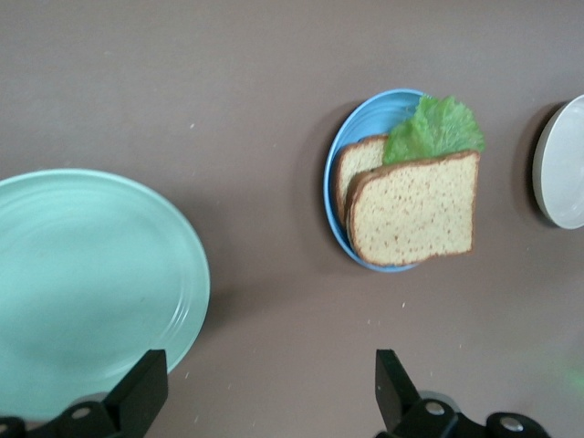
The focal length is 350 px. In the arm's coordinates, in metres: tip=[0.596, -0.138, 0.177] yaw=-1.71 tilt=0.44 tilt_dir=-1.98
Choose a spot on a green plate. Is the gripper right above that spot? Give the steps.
Green plate: pixel (81, 287)
Spot straight below the gripper: (206, 261)
Offset right in the picture ≈ -0.100 m
Offset up in the picture ≈ -0.014 m
Picture right, in the arm's axes = (cos(yaw), sin(yaw)) = (cos(-1.71), sin(-1.71)) = (-0.139, -0.990)
Picture up, in the arm's axes = (-sin(yaw), cos(yaw)) = (0.990, -0.139)
Move = offset right × picture right + offset up × picture up = -0.100 × (-0.139, -0.990) + (-0.014) × (0.990, -0.139) = (0.000, 0.101) m
Target = tip + move = (0.596, -0.138) + (0.000, 0.101) = (0.596, -0.037) m
Length of the move = √(0.000² + 0.101²) = 0.101 m
Lined up (within 0.02 m)? 0.101 ≥ 0.02, so no
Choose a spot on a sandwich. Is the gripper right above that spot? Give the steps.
Sandwich: pixel (415, 210)
Spot straight below the gripper: (206, 261)
Offset right in the picture ≈ 0.211 m
Offset up in the picture ≈ 0.032 m
Picture right, in the arm's axes = (cos(yaw), sin(yaw)) = (cos(-1.71), sin(-1.71)) = (-0.139, -0.990)
Picture up, in the arm's axes = (-sin(yaw), cos(yaw)) = (0.990, -0.139)
Move = offset right × picture right + offset up × picture up = 0.211 × (-0.139, -0.990) + 0.032 × (0.990, -0.139) = (0.002, -0.213) m
Target = tip + move = (0.596, -0.138) + (0.002, -0.213) = (0.598, -0.351) m
Length of the move = √(0.002² + (-0.213)²) = 0.213 m
Lined up (within 0.02 m)? 0.213 ≥ 0.02, so no
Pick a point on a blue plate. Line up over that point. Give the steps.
Blue plate: pixel (370, 120)
Spot straight below the gripper: (206, 261)
Offset right in the picture ≈ 0.185 m
Offset up in the picture ≈ 0.124 m
Picture right, in the arm's axes = (cos(yaw), sin(yaw)) = (cos(-1.71), sin(-1.71)) = (-0.139, -0.990)
Picture up, in the arm's axes = (-sin(yaw), cos(yaw)) = (0.990, -0.139)
Move = offset right × picture right + offset up × picture up = 0.185 × (-0.139, -0.990) + 0.124 × (0.990, -0.139) = (0.097, -0.200) m
Target = tip + move = (0.596, -0.138) + (0.097, -0.200) = (0.693, -0.338) m
Length of the move = √(0.097² + (-0.200)²) = 0.222 m
Lined up before the move (within 0.02 m)? 0.222 ≥ 0.02, so no
